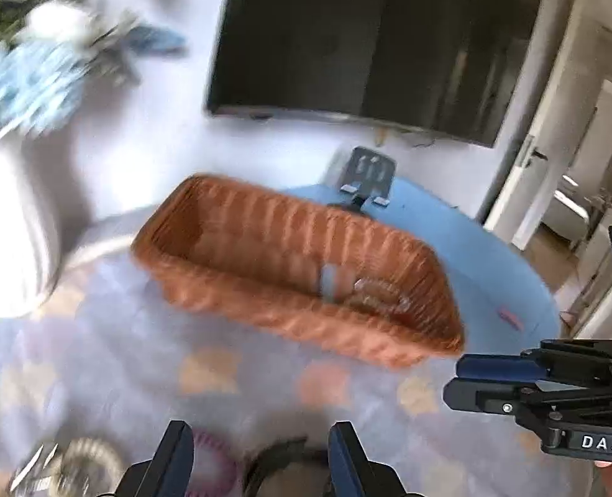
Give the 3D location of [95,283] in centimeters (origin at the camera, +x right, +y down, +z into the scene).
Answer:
(-19.2, 2.6, 31.5)

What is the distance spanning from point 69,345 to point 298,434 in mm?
193

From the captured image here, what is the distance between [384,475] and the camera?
0.259ft

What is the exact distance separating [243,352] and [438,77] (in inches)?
21.28

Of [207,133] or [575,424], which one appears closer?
[575,424]

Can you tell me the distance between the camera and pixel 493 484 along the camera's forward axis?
0.830ft

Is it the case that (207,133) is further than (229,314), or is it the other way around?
(207,133)

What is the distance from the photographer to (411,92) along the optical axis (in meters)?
0.54

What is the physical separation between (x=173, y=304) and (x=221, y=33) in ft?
0.79

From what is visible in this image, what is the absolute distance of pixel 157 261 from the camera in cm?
26.7

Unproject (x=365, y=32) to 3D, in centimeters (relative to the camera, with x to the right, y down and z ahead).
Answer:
(7.5, -25.7, 39.7)

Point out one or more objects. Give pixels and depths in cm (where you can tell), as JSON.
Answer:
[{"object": "purple coil bracelet", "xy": [212, 468]}, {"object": "black bracelet", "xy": [289, 486]}, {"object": "patterned tabletop cloth", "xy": [123, 353], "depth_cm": 26.4}, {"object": "wicker basket", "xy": [209, 273], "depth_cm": 27.4}]

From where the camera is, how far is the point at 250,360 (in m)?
0.30

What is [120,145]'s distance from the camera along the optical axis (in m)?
0.37

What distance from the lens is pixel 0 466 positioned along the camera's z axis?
0.15 meters

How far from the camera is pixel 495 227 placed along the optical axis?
1.70m

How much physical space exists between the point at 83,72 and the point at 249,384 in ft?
0.85

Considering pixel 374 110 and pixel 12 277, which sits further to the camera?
pixel 374 110
